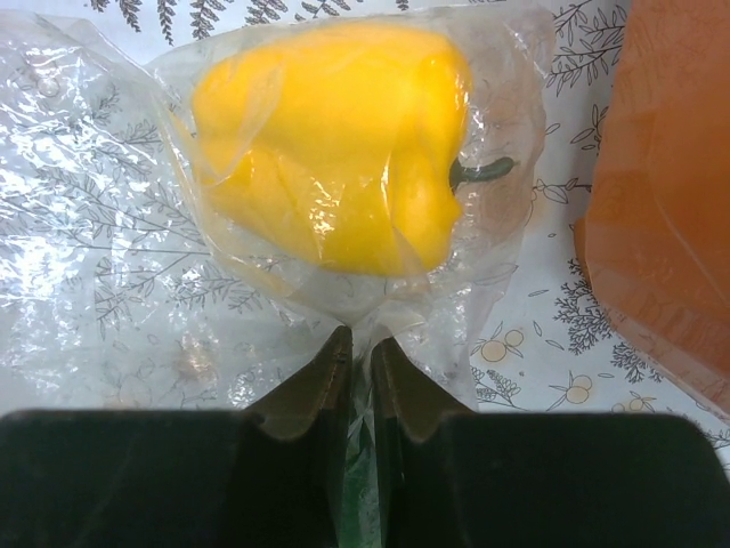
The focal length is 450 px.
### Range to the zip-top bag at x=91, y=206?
about 186mm

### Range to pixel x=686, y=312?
about 113mm

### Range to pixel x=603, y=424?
about 33mm

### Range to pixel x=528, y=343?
about 205mm

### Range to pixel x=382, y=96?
about 107mm

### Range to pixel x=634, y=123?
about 138mm

